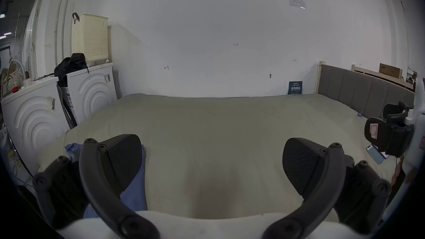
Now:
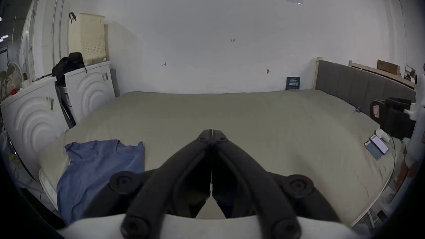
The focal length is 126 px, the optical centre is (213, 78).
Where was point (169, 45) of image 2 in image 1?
[171, 48]
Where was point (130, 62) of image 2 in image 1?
[133, 64]
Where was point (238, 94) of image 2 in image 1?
[240, 99]
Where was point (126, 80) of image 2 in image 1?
[128, 82]
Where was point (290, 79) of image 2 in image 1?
[293, 83]
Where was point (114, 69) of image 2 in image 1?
[117, 71]
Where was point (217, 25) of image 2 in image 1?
[220, 29]
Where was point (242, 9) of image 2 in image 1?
[245, 13]
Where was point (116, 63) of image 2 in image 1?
[119, 65]
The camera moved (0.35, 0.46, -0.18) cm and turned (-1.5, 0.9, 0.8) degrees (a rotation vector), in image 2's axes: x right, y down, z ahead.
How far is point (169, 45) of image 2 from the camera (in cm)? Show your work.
In image 1: (171, 48)
Lens distortion: small
Corrected for the turn = (171, 48) rotated by (1.5, -0.9, -0.8) degrees = (168, 45)
Parallax in x = 168 - 169 = -1 px, too small to triangulate
Depth ≈ 107.3 cm
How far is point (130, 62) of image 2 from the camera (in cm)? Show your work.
In image 1: (133, 64)
Lens distortion: too large to triangulate
Depth ≈ 111.1 cm
